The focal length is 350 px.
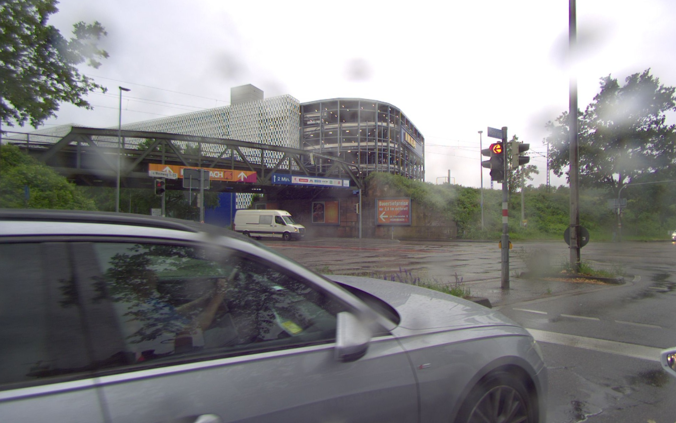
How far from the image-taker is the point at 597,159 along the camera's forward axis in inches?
1847

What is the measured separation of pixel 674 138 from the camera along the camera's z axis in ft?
144

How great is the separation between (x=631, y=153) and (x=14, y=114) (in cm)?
5872

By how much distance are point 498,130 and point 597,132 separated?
52.3 meters

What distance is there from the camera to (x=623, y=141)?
153 feet

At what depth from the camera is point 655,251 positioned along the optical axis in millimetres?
16888

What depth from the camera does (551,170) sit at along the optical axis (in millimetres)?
52605

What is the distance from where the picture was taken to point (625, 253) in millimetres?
15780

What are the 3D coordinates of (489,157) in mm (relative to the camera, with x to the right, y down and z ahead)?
(3398, -1163, 7760)

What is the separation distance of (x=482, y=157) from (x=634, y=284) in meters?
4.58

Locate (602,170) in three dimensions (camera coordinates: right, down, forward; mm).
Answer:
(40417, -5971, 52870)

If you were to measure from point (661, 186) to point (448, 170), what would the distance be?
2521 centimetres

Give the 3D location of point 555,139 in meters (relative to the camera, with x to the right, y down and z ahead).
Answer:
(32.80, -10.34, 52.35)

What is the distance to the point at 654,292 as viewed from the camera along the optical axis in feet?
22.8

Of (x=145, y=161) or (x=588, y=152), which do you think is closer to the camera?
(x=145, y=161)

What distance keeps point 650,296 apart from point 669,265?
6.69 meters

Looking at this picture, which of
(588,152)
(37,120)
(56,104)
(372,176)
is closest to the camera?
(37,120)

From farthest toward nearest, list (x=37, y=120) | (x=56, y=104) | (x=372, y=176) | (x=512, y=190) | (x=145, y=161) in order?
1. (x=512, y=190)
2. (x=372, y=176)
3. (x=145, y=161)
4. (x=56, y=104)
5. (x=37, y=120)

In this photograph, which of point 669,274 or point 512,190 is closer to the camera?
point 669,274

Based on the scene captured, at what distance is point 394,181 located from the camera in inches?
1486

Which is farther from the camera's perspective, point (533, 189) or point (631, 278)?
point (533, 189)

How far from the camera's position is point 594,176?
54.6 meters

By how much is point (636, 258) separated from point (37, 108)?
2344 centimetres
